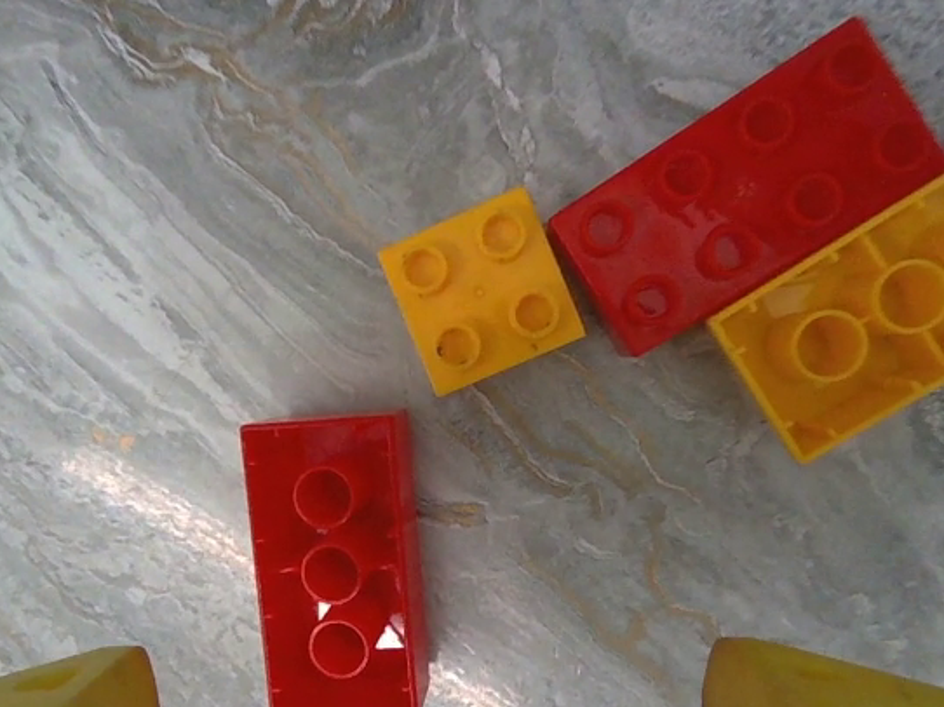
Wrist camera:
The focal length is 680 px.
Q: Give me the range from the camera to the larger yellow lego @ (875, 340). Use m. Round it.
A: 0.12 m
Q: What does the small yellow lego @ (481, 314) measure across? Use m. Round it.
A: 0.03 m
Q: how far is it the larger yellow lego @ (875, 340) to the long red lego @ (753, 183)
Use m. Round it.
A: 0.04 m
